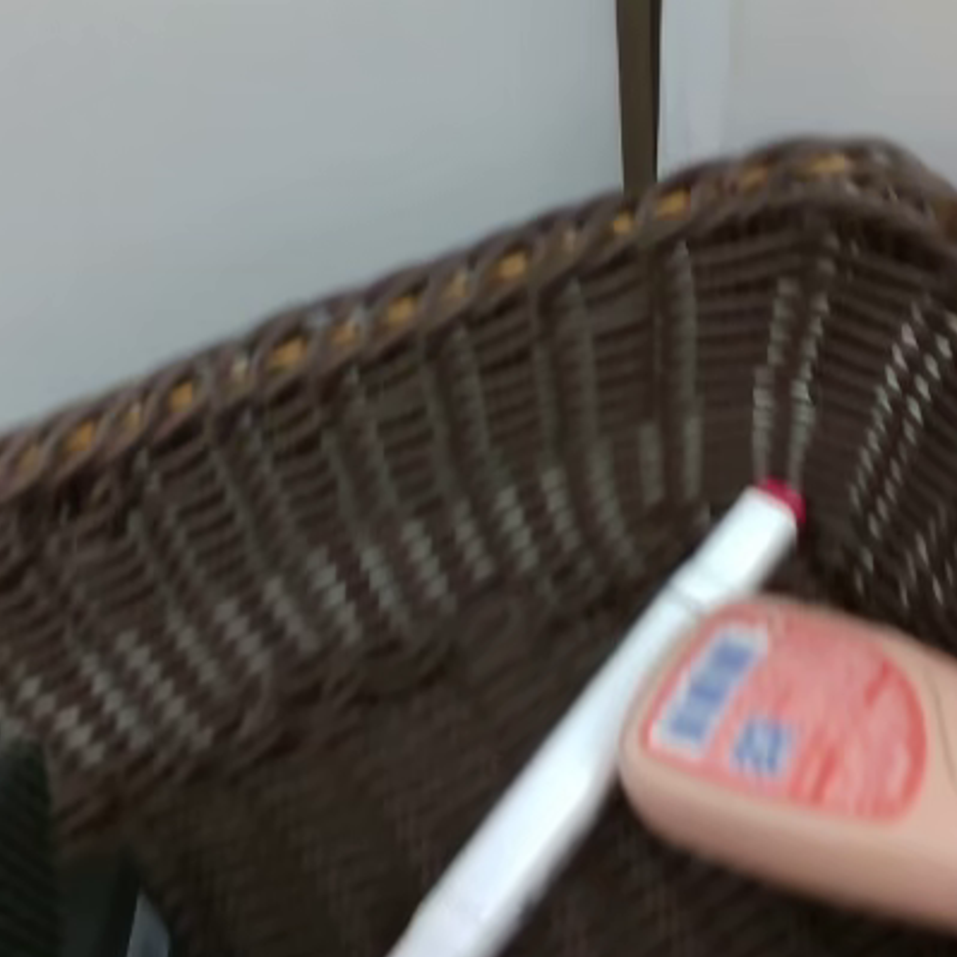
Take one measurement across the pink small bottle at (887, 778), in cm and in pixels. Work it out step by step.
True size ≈ 4.9 cm
Edges: (852, 907), (924, 646)
Apparent size = √((924 - 852)² + (907 - 646)²) = 271 px
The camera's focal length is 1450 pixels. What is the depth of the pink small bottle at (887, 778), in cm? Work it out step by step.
Distance = focal length × true size / apparent size = 1450 × 4.9 / 271 = 26.2 cm
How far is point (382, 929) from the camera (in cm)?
29.9
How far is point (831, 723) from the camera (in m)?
0.26
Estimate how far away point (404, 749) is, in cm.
31.9
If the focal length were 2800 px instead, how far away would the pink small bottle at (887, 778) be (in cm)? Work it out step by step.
Distance = focal length × true size / apparent size = 2800 × 4.9 / 271 = 50.6 cm
